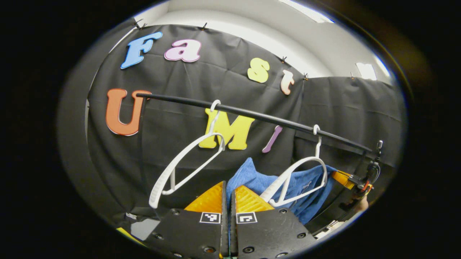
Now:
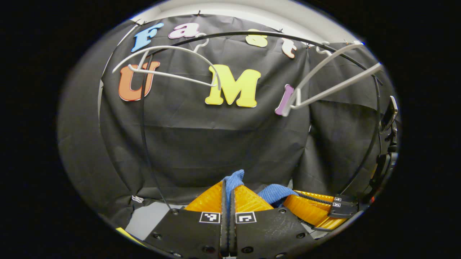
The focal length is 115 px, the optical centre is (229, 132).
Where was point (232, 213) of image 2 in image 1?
on the gripper
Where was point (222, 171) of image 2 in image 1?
hidden
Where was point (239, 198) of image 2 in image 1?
on the gripper
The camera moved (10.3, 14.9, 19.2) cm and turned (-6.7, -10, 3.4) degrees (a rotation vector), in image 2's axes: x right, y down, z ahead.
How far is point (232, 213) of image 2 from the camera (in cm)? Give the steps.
Same point in image 1: it moves with the camera, so can't triangulate
Estimated depth ~ 6.2 cm
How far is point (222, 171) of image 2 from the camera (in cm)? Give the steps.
Same point in image 1: hidden, so can't triangulate
Estimated depth ~ 74.0 cm
